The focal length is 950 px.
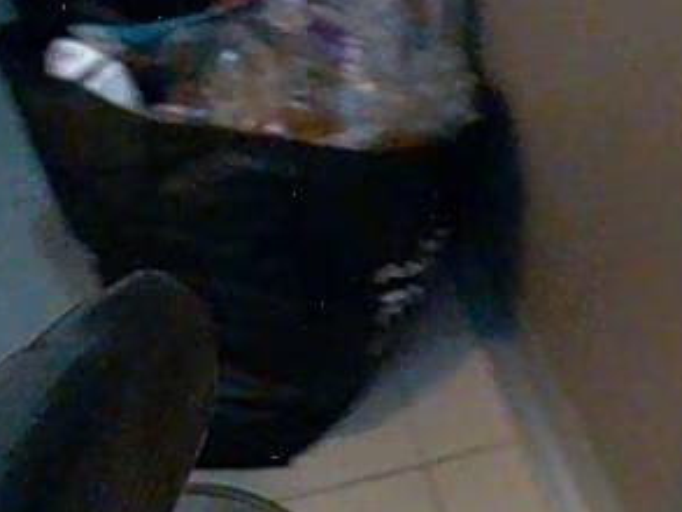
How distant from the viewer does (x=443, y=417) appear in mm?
922

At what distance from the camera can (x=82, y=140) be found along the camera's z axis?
85.6 cm

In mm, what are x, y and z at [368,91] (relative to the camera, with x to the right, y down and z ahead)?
(24, -136, 782)

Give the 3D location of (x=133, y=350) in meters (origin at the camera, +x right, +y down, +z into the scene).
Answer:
(-0.018, 0.008, 0.085)

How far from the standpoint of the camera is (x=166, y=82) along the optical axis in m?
0.919

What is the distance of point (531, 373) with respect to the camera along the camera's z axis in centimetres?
90.9

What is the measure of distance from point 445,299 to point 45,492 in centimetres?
97.0

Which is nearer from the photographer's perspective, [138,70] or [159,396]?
[159,396]

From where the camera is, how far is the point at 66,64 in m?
0.931

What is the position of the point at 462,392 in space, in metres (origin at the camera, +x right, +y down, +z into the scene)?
(0.122, 0.136, 0.938)

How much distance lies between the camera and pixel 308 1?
83.5cm

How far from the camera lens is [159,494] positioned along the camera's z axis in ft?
0.297

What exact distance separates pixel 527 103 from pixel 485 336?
284 millimetres

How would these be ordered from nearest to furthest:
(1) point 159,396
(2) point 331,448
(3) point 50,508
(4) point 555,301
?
(3) point 50,508, (1) point 159,396, (4) point 555,301, (2) point 331,448

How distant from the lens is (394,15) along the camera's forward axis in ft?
2.614

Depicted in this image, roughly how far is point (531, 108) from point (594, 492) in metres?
0.335

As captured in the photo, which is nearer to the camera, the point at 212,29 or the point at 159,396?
the point at 159,396

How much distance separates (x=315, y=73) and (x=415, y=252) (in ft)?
0.610

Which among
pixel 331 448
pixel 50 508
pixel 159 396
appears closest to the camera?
pixel 50 508

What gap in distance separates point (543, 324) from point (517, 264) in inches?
2.83

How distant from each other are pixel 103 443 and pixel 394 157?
71.6 cm

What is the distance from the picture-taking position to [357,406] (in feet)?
3.104
